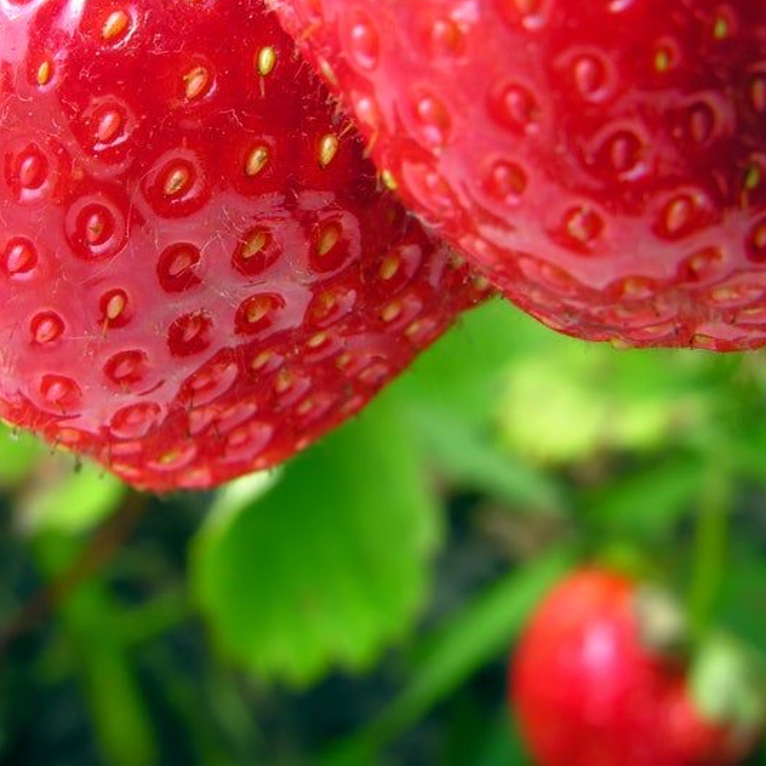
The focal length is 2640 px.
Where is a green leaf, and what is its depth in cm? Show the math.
Pixel: (323, 550)
Edges: (235, 662), (410, 408)
Size in pixels = √((410 − 235)² + (662 − 408)²) = 308 px
Real size ≈ 2.9 cm
Distance = focal length × real size / size in pixels = 2640 × 2.9 / 308 = 24.9 cm
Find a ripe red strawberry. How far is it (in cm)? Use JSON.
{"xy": [125, 165], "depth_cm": 14.7}
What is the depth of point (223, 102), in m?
0.15
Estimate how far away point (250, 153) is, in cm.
14.7
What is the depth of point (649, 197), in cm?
13.6
